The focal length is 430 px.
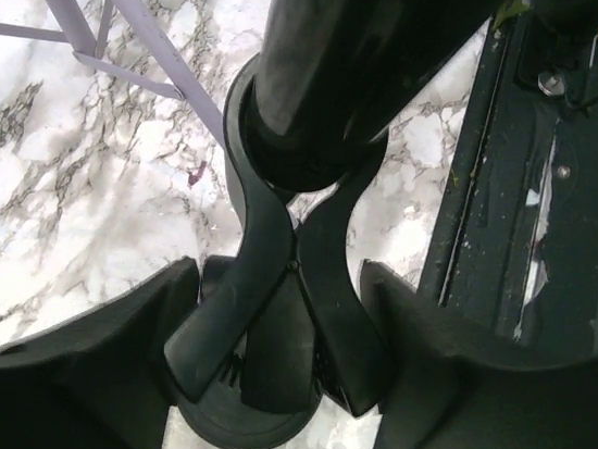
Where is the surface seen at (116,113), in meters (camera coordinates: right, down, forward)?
(-0.163, -0.099, 0.379)

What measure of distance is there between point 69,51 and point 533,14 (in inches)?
18.93

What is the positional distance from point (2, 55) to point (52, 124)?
0.091 m

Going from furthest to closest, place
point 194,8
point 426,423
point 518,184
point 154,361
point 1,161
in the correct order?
point 194,8, point 518,184, point 1,161, point 154,361, point 426,423

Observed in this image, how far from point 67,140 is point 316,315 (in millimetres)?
341

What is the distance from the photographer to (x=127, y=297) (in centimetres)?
10.6

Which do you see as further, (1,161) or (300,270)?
(1,161)

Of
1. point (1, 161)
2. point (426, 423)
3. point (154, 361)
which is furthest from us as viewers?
point (1, 161)

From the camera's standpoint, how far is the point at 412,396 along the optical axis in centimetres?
9.3

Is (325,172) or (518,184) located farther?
(518,184)

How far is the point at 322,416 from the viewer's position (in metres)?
0.314

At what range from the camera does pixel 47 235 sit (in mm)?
338

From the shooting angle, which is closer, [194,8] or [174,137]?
[174,137]

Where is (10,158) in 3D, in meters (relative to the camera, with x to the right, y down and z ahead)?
(-0.245, -0.056, 0.356)

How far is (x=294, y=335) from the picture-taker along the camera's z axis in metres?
0.114

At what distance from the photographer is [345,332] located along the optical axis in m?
0.108

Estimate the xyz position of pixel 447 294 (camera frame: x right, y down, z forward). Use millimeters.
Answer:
(123, 58, 354)

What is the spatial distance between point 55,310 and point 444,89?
0.396 m

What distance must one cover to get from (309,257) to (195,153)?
28.2cm

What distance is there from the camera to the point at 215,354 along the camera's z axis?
4.02 inches

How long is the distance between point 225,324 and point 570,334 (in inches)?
13.71

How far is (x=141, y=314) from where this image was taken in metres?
0.099

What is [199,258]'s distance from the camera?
34.3cm
